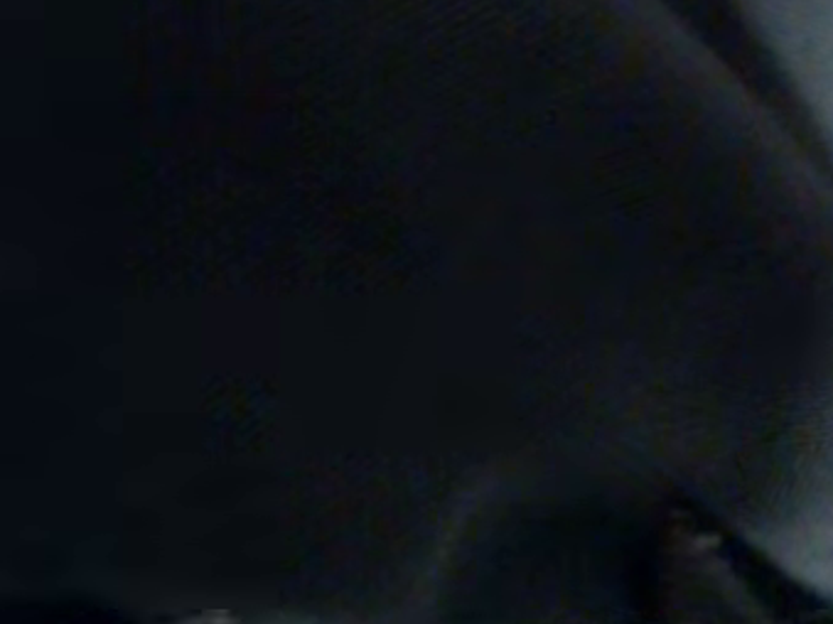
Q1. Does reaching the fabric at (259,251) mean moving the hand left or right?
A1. Left.

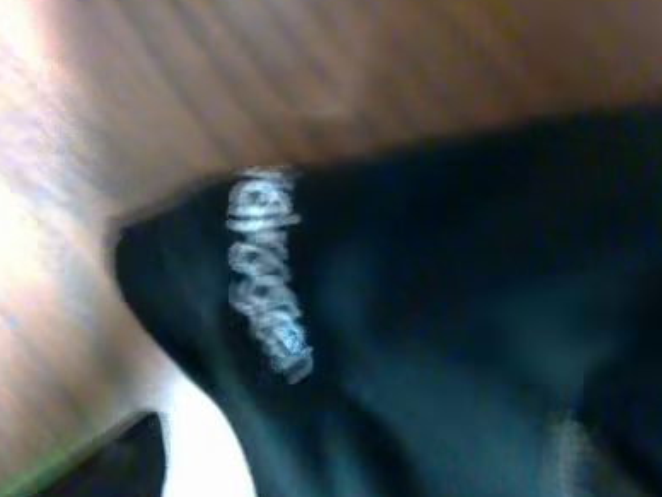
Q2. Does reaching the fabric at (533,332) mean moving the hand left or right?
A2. Right.

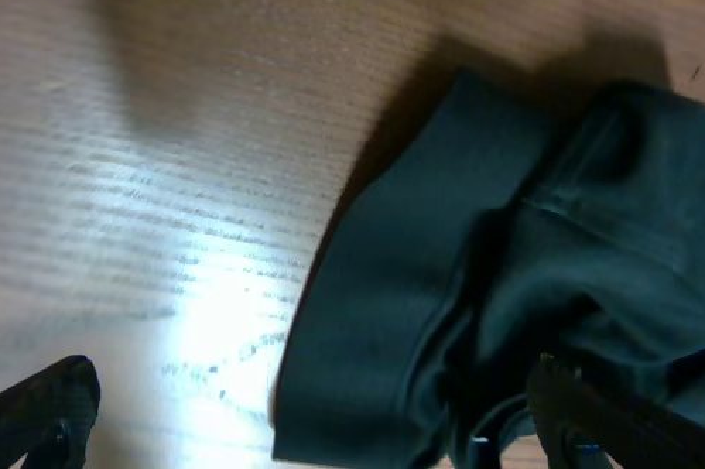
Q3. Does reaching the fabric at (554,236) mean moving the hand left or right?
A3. Right.

